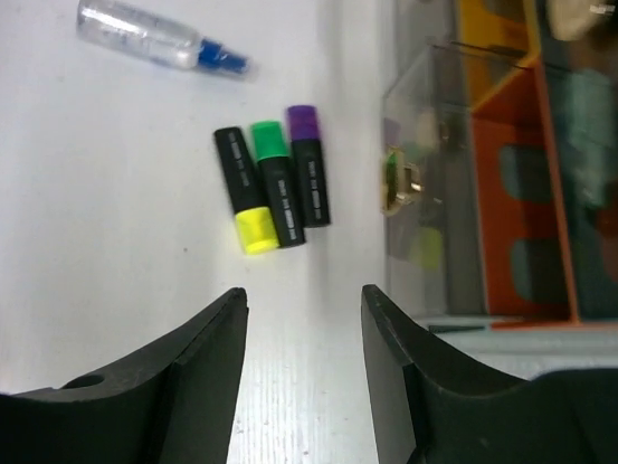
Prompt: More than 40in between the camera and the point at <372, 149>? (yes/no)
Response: no

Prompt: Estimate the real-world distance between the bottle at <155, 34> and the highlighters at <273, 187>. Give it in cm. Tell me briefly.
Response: Measured point to point, the bottle at <155, 34> and the highlighters at <273, 187> are 15.1cm apart.

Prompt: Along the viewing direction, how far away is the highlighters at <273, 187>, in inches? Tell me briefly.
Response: In camera coordinates, the highlighters at <273, 187> has a depth of 13.7in.

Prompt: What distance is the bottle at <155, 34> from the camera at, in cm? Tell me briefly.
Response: The depth of the bottle at <155, 34> is 34.9cm.

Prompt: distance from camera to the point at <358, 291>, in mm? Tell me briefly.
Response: From the viewpoint of this photo, the point at <358, 291> is 360mm away.

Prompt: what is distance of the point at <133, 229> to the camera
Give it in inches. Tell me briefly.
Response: Seen from the camera, the point at <133, 229> lies at a depth of 12.8in.

